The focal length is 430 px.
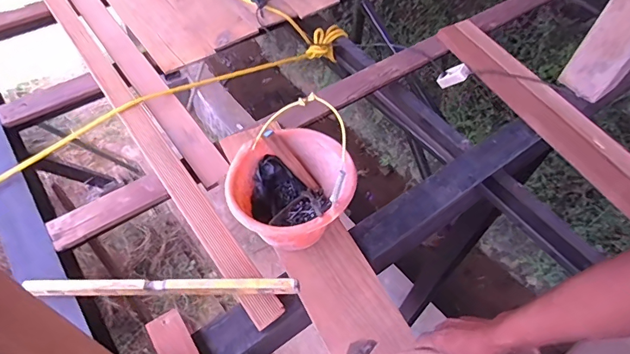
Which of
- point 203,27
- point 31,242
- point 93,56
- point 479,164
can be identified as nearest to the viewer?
point 31,242

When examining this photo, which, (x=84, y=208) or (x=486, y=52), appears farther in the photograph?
(x=486, y=52)

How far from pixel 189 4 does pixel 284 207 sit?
998 mm

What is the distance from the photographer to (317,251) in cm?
103.5

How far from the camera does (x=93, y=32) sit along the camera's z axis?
145.8 cm

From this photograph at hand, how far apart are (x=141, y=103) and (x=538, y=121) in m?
1.227

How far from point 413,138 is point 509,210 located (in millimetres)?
745

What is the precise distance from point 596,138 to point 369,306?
863 millimetres

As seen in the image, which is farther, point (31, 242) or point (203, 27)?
point (203, 27)

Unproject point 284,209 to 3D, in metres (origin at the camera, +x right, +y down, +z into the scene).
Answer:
(-0.072, 0.077, 1.014)

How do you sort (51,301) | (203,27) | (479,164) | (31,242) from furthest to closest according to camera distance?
1. (203,27)
2. (479,164)
3. (31,242)
4. (51,301)

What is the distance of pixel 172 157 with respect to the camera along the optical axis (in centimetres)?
114.3

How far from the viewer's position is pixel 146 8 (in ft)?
5.140

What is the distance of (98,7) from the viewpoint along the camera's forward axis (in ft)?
5.088

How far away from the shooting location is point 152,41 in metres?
1.464

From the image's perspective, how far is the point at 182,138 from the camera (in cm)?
120.3

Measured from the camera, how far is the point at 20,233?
40.89 inches

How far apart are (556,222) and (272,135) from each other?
33.76 inches

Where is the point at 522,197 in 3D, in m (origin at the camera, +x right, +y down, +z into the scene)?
(0.618, 0.061, 1.264)

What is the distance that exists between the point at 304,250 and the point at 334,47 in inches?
37.07

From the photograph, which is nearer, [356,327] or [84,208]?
[356,327]

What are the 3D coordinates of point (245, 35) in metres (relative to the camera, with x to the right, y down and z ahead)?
(-0.243, -0.497, 1.495)

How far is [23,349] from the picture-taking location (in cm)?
42.1
